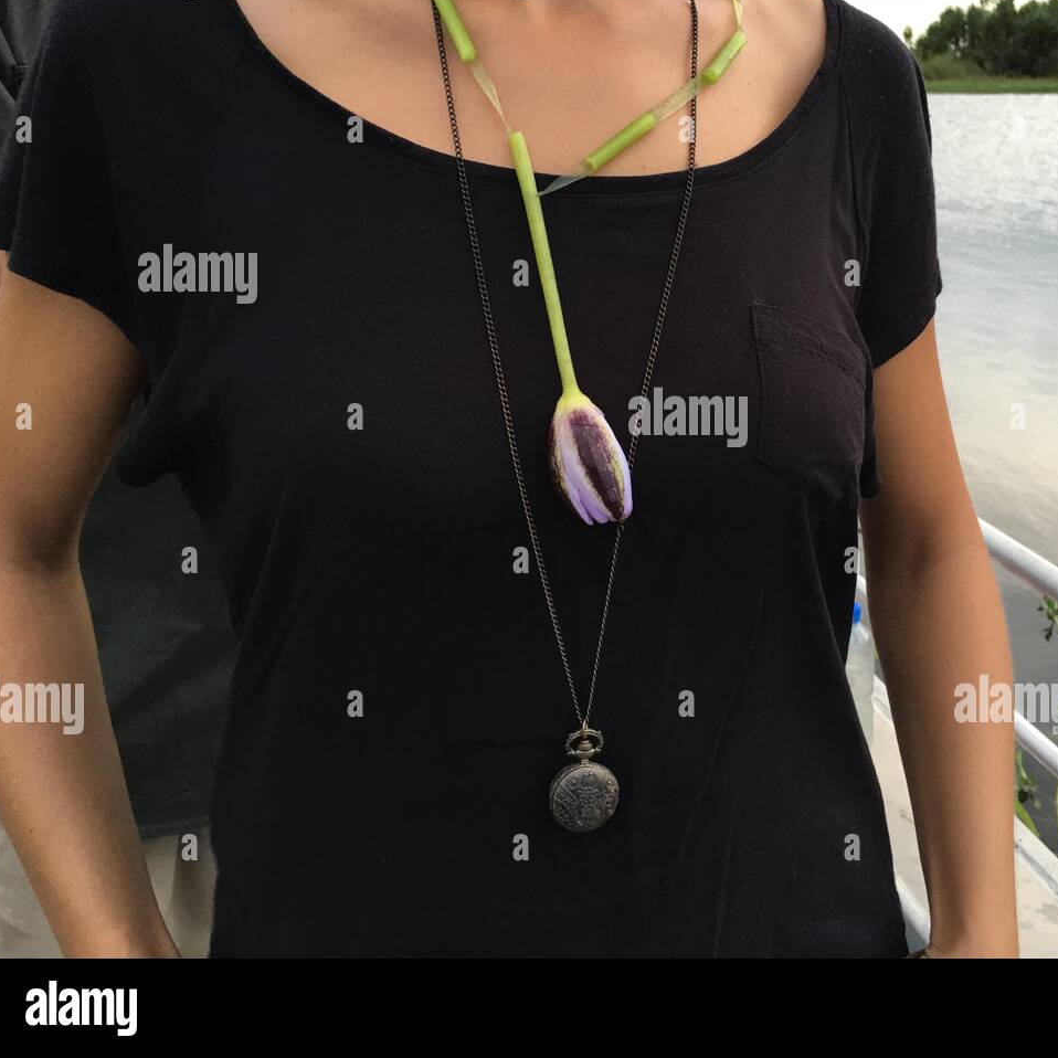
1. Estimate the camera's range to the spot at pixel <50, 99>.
85.6 cm
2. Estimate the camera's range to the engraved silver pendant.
87.2 cm
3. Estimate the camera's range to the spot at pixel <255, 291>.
85.4 cm
